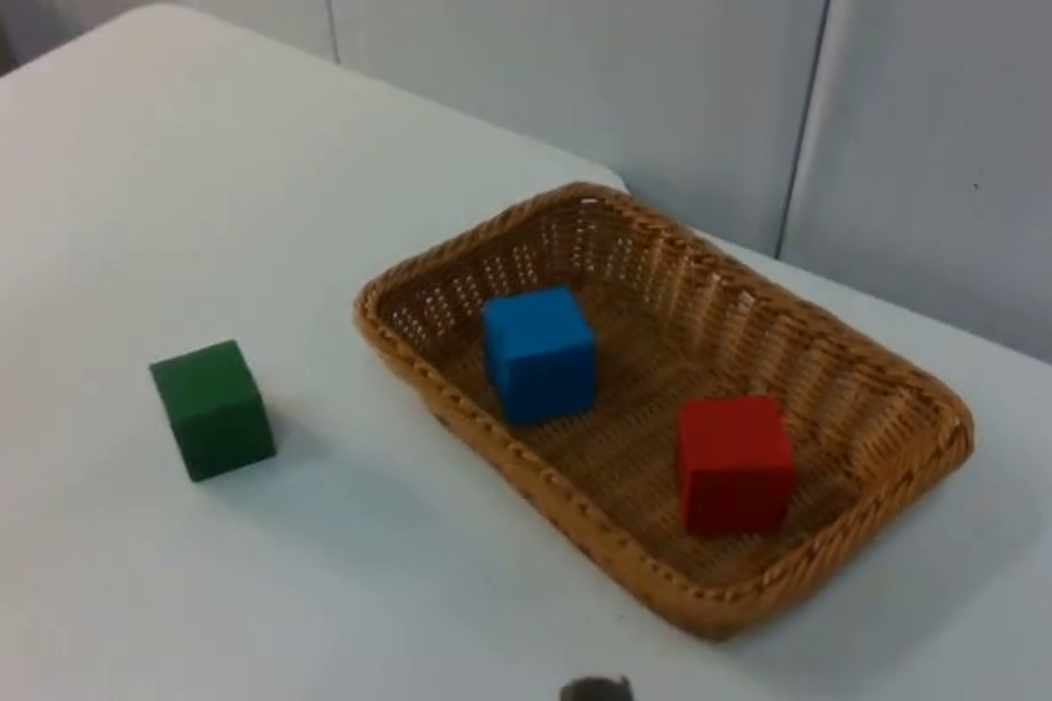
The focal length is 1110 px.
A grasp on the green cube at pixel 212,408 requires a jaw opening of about 5 centimeters.
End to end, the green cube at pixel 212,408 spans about 7 centimeters.
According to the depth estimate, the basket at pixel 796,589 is 47 centimeters from the camera.
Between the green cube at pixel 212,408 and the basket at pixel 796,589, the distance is 30 centimeters.
